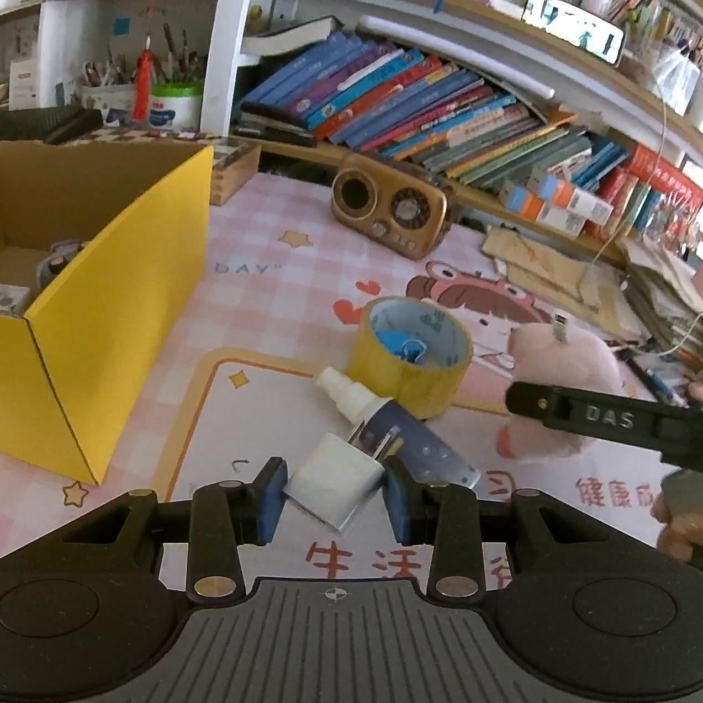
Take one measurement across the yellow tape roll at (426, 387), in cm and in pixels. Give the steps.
Real size ≈ 7.2 cm
Opposite edges: (359, 328), (461, 379)
Apparent size = √((461 − 359)² + (379 − 328)²) = 114 px
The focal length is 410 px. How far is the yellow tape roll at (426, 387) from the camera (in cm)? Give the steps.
Distance from the camera = focal length × real size / apparent size = 410 × 7.2 / 114 = 25.9 cm
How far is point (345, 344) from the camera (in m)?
0.313
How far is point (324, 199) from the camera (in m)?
0.504
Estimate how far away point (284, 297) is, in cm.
33.7
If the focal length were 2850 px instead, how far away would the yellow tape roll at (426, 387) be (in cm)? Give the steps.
Distance from the camera = focal length × real size / apparent size = 2850 × 7.2 / 114 = 180.0 cm
